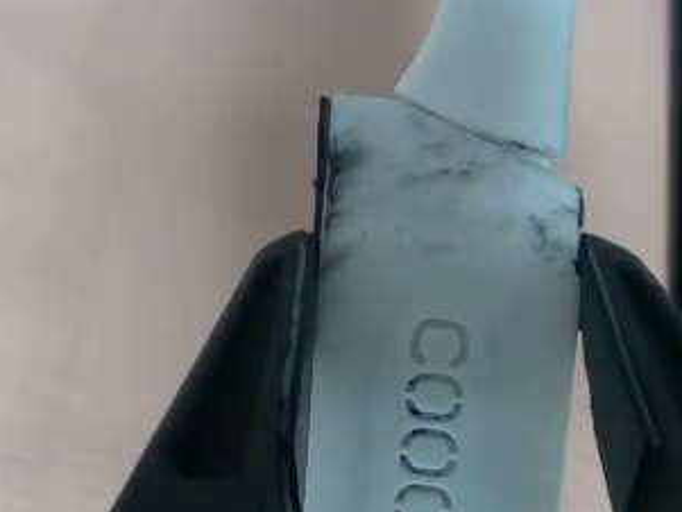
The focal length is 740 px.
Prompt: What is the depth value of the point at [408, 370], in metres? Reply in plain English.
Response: The camera sees the point at [408, 370] at a depth of 0.121 m.

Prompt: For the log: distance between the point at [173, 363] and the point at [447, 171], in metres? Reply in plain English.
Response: The distance from the point at [173, 363] to the point at [447, 171] is 0.164 m.

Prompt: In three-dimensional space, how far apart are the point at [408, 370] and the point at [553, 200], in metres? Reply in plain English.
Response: From the point at [408, 370] to the point at [553, 200] it is 0.038 m.

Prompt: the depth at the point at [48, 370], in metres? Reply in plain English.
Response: From the viewpoint of this photo, the point at [48, 370] is 0.263 m away.

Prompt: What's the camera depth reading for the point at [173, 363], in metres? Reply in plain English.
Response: The point at [173, 363] is at a depth of 0.259 m.

